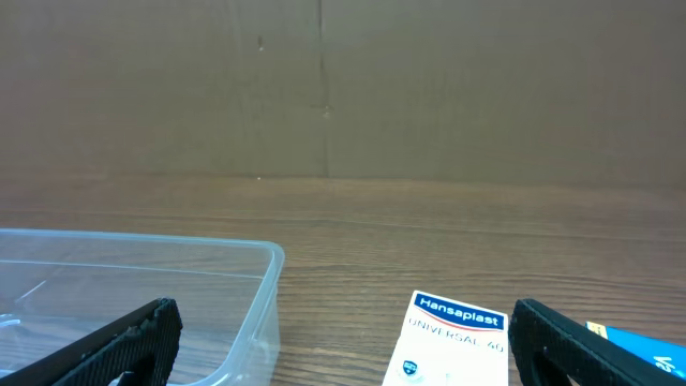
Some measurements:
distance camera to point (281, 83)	58.1 cm
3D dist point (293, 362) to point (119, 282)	18.0 cm
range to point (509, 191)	57.6 cm
